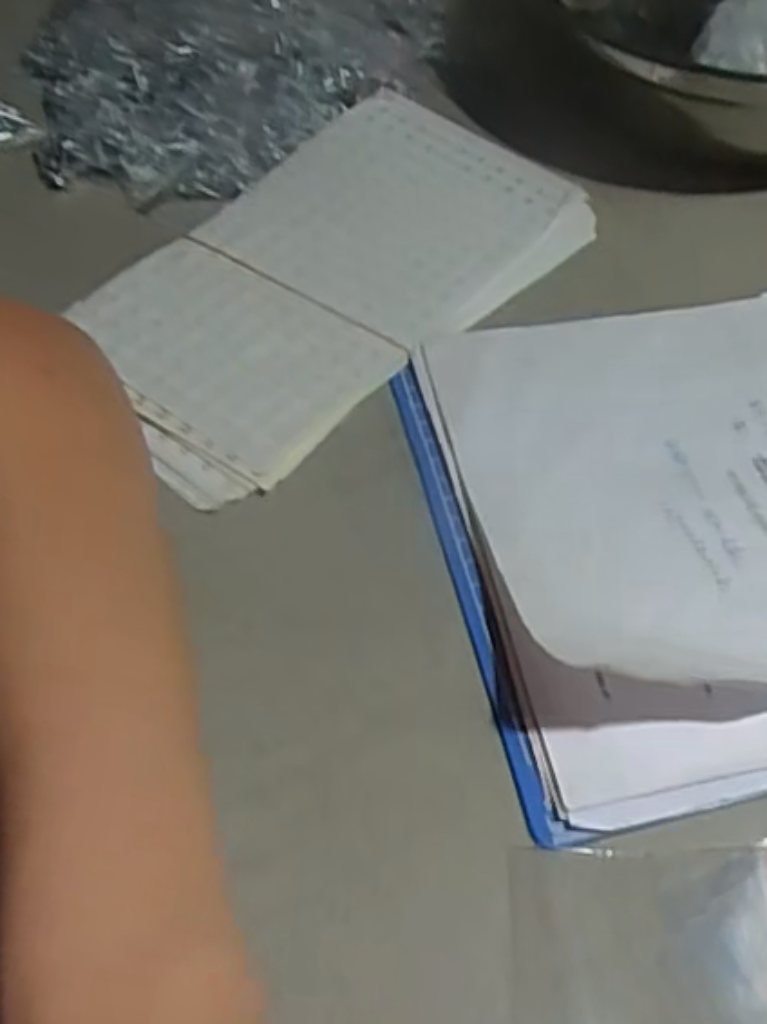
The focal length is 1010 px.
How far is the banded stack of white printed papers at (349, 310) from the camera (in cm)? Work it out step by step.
Edges: (159, 476), (578, 185)
Real size ~ 23.3 cm
Size in the image = sqrt((578 - 159)**2 + (476 - 185)**2) = 510 px
Depth = focal length * real size / size in the image = 1010 * 23.3 / 510 = 46.1 cm
